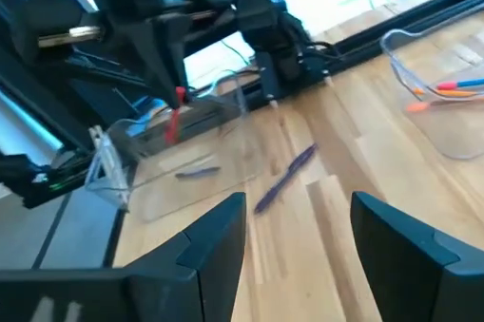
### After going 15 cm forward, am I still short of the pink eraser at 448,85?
Yes

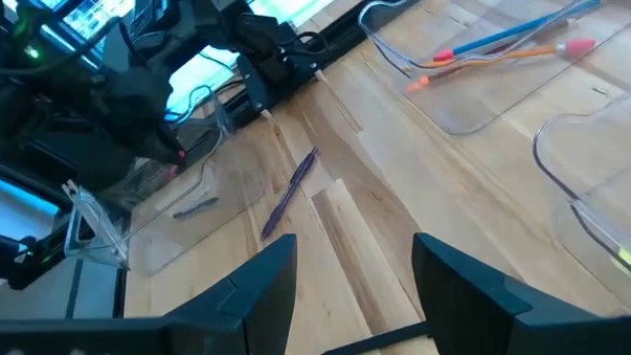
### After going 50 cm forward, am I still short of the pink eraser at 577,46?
No

